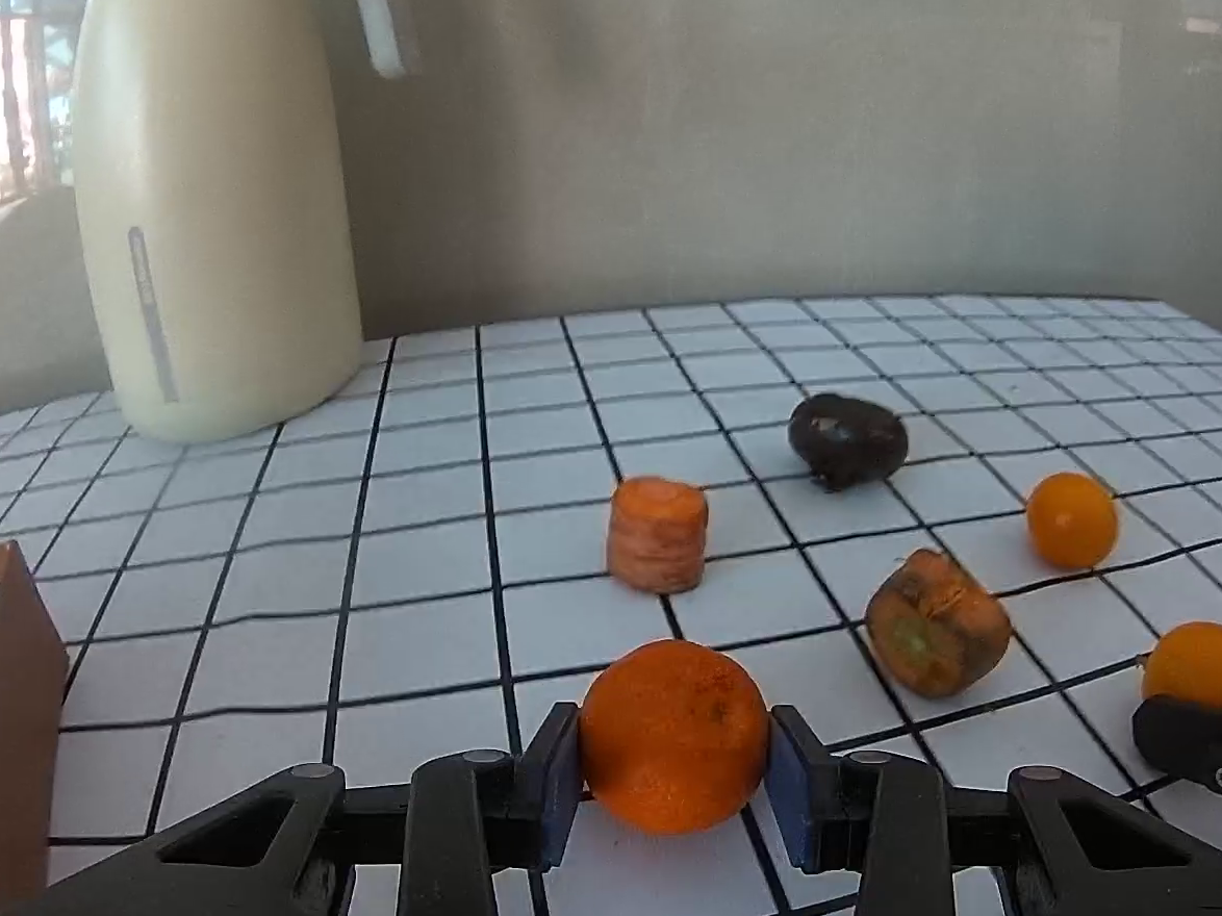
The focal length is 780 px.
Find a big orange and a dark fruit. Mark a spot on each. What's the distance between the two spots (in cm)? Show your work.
Big orange: pixel (675, 736), depth ≈ 12.9 cm
Dark fruit: pixel (848, 439), depth ≈ 26.0 cm
Gap in the image plane ≈ 8.9 cm
Depth gap = 26.0 - 12.9 = 13.1 cm
Distance = sqrt(gap in the image plane^2 + depth gap^2) = sqrt(8.9^2 + 13.1^2) = 15.8 cm
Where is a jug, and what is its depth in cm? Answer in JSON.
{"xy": [213, 161], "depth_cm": 24.9}
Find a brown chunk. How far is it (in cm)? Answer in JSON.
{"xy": [934, 635], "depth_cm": 17.8}
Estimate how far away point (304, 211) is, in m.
0.293
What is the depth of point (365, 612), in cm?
21.9
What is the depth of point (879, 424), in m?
0.261
